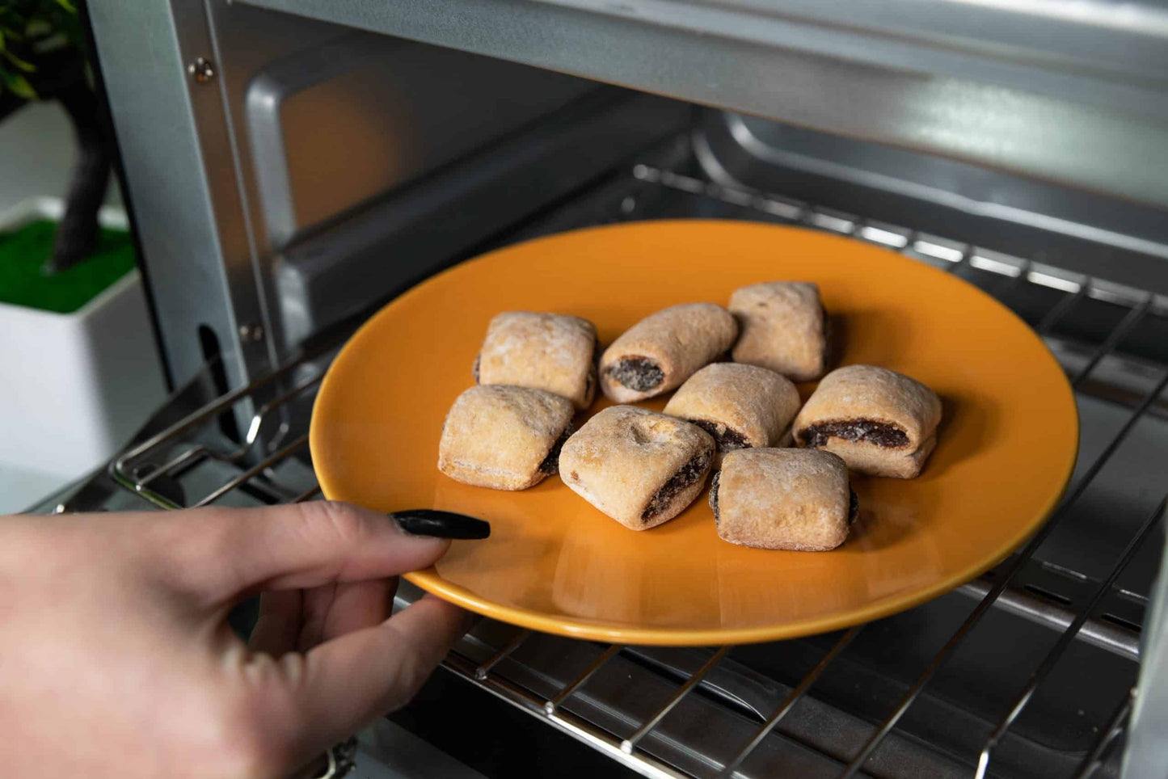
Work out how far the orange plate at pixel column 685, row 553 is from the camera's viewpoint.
41.7 centimeters.
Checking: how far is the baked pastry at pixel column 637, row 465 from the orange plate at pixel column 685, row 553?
2.6 centimeters.
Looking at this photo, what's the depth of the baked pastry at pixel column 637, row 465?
42.3 centimeters.
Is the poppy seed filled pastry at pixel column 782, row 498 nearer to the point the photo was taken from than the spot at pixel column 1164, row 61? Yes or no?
No.
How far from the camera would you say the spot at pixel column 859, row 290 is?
52.0 centimeters.
